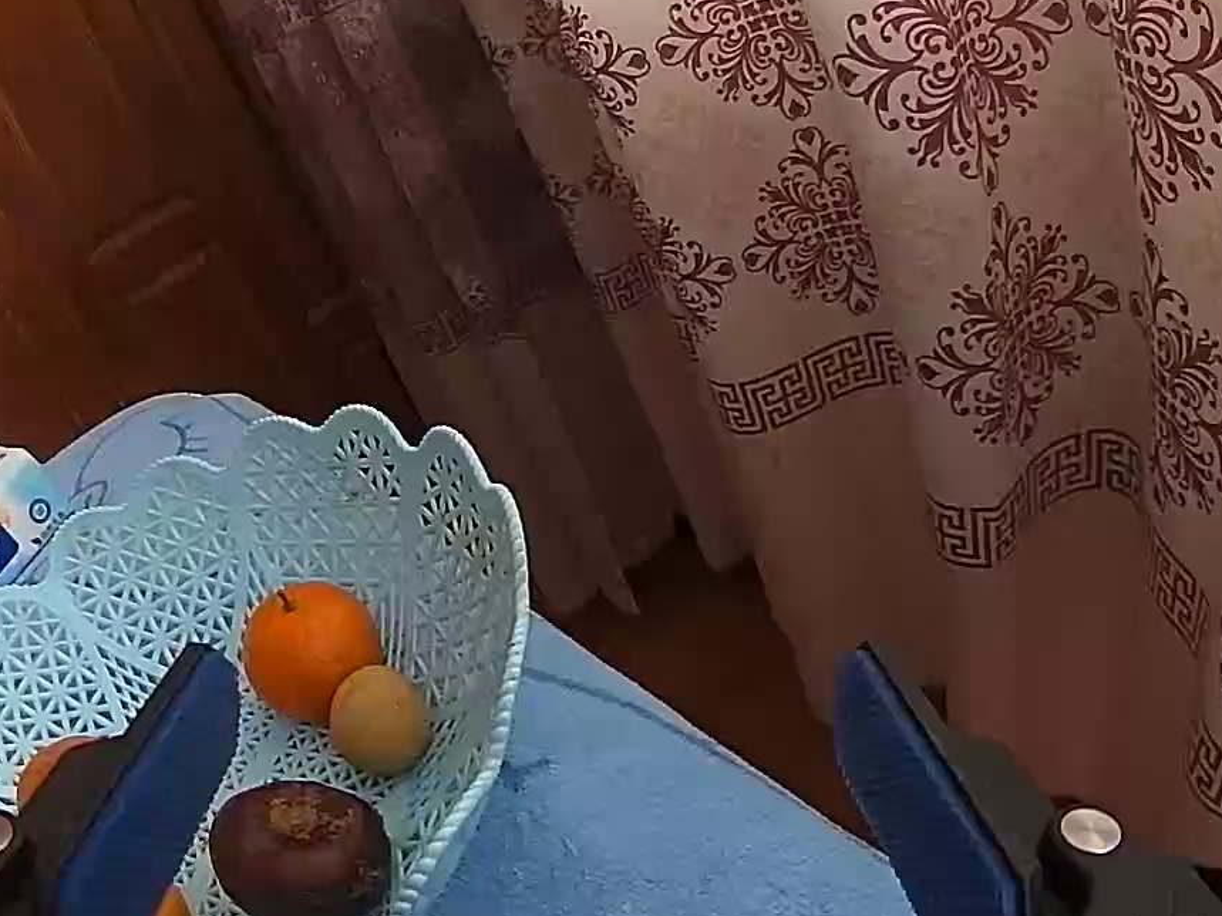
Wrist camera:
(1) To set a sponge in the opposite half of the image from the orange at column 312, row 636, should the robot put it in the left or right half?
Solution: right
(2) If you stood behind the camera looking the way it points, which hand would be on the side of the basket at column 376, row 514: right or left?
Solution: left
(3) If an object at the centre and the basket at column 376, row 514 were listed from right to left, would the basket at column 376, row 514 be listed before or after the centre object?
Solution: after
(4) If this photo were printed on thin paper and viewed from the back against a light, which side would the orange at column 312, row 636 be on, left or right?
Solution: right
